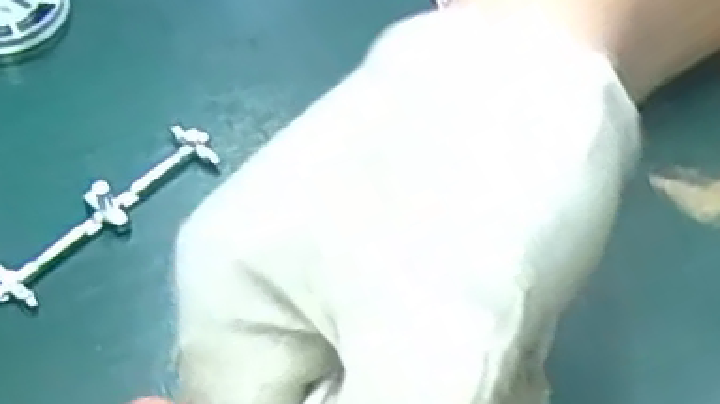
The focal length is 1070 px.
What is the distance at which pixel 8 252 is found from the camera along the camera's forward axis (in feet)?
0.914

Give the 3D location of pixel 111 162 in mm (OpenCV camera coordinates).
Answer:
(-70, -11, 299)

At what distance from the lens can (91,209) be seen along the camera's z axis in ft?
0.922

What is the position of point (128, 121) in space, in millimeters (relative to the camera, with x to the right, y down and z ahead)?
(-67, -24, 308)

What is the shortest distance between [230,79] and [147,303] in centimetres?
8.4

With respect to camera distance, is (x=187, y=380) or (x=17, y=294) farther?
(x=17, y=294)

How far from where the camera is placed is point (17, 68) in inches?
12.54

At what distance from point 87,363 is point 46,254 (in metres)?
0.034

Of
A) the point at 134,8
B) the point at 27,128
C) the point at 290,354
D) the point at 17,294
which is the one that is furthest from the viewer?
the point at 134,8

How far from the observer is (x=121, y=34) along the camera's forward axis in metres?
0.331

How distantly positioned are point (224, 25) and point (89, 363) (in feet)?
0.417

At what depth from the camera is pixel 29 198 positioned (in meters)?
0.289

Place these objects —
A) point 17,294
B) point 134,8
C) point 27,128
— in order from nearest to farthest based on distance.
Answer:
1. point 17,294
2. point 27,128
3. point 134,8

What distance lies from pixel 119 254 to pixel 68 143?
0.140 ft

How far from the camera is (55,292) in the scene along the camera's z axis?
268mm

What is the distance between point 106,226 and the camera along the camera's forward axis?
0.280 metres

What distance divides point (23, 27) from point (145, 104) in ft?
0.148

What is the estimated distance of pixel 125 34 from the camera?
33.1 cm

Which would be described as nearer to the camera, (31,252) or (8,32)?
(31,252)

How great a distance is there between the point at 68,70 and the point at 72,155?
0.108ft

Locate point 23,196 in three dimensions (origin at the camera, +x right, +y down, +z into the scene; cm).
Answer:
(-9.3, -0.2, 28.9)

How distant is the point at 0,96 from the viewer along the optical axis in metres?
0.311

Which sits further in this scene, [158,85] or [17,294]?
[158,85]
